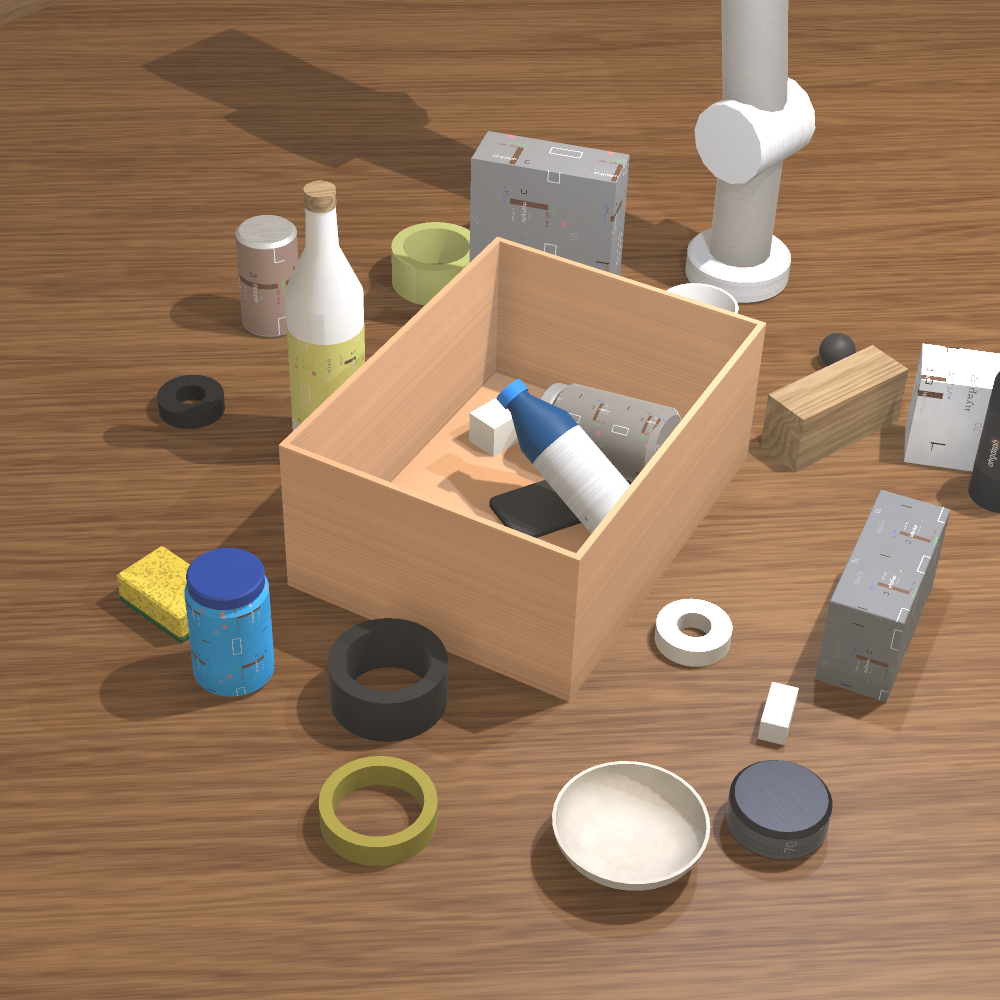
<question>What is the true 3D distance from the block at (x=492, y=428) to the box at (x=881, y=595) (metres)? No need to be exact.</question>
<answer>approx 0.5 m</answer>
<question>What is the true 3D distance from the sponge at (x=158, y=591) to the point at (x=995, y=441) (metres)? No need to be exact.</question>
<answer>approx 0.8 m</answer>
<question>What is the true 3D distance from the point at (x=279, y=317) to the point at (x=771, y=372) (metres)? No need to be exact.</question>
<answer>approx 0.5 m</answer>
